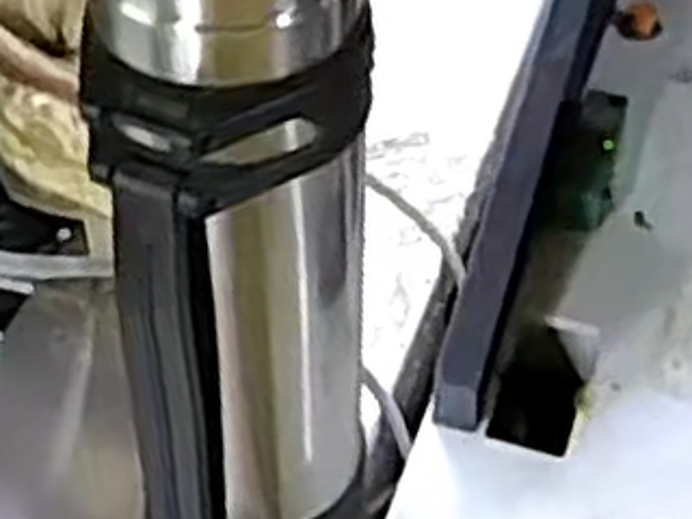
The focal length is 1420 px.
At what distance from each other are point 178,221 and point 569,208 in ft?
0.882

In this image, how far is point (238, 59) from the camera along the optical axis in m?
0.546

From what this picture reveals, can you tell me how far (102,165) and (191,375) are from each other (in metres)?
0.113

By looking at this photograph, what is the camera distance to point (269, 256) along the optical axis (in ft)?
2.044

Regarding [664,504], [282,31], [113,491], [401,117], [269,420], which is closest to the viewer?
[282,31]

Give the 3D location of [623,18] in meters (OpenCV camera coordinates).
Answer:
(0.170, -0.147, 0.856)

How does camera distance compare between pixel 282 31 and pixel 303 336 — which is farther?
pixel 303 336

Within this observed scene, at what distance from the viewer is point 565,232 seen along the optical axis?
0.740 metres

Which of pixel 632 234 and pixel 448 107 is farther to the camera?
pixel 448 107

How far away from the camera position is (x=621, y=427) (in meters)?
0.665

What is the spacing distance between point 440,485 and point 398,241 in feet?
0.974

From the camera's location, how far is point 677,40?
0.842 meters

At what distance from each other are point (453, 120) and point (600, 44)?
184mm

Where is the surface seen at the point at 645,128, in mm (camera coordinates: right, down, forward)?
(169, -73, 791)

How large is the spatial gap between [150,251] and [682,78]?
1.285 feet

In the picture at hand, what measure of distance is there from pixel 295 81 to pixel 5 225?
0.468 meters

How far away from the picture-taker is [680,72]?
82.2 cm

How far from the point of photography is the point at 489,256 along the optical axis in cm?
67.9

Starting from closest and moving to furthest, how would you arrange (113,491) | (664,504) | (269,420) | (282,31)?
(282,31) → (664,504) → (269,420) → (113,491)

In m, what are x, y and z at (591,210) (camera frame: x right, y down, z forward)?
(0.128, -0.025, 0.739)

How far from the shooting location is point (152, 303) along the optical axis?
1.899ft

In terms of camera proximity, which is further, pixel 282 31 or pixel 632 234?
pixel 632 234

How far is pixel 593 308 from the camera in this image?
713 millimetres
